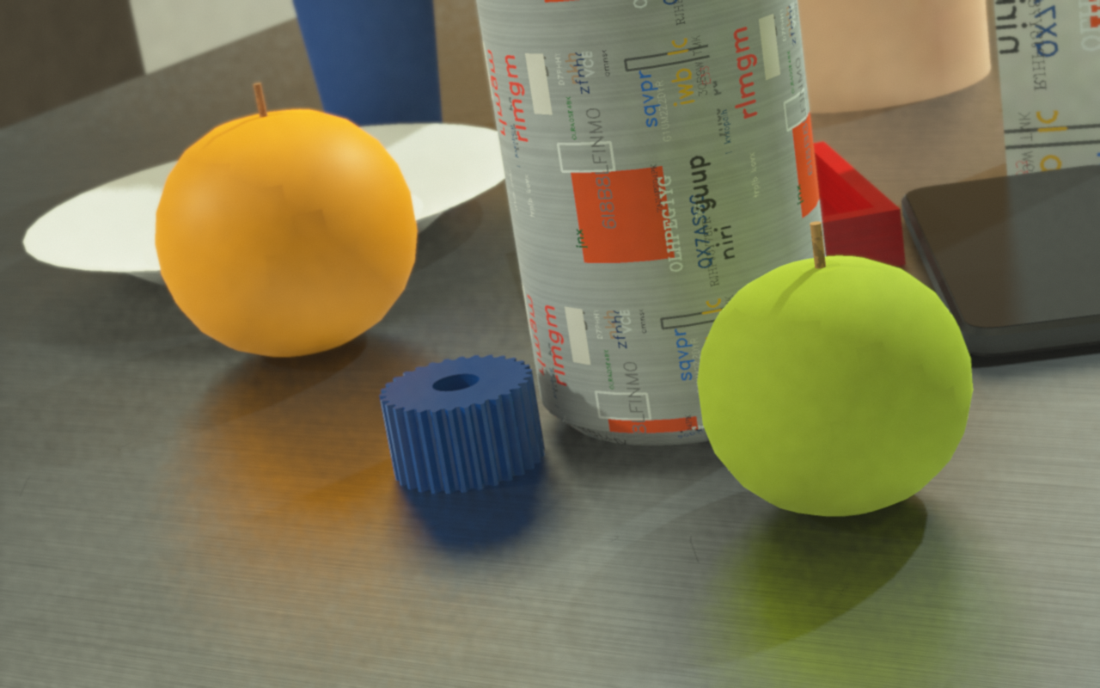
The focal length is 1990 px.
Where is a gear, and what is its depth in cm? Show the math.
Position in the image: (462, 423)
Edge pixels: (388, 436), (538, 411)
Size in the image = √((538 − 388)² + (436 − 411)²) = 152 px
Physical size ≈ 3.8 cm
Distance from the camera = focal length × physical size ÷ size in the image = 1990 × 3.8 ÷ 152 = 49.8 cm
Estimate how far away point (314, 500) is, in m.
0.506
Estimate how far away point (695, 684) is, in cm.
38.8
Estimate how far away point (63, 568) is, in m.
0.489
